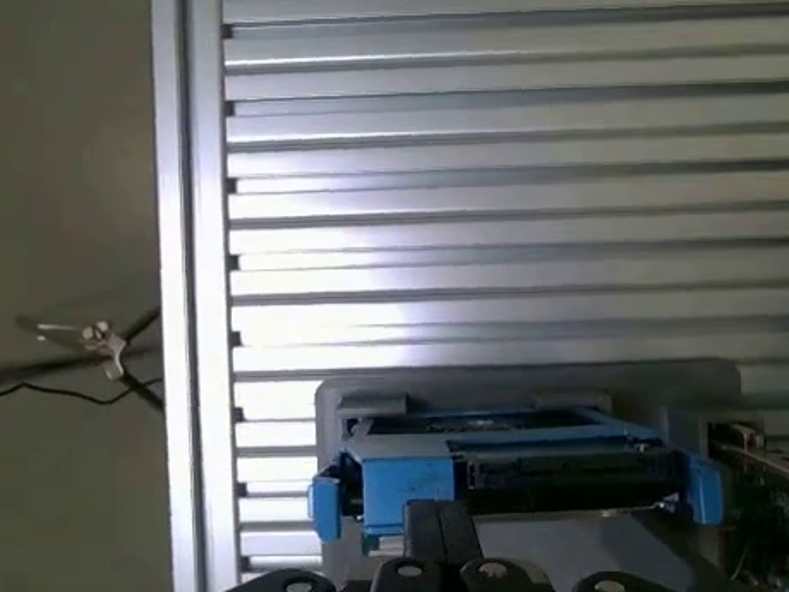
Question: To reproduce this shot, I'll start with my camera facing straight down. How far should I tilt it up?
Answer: 2°

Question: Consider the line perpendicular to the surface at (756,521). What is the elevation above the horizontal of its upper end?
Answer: 10°

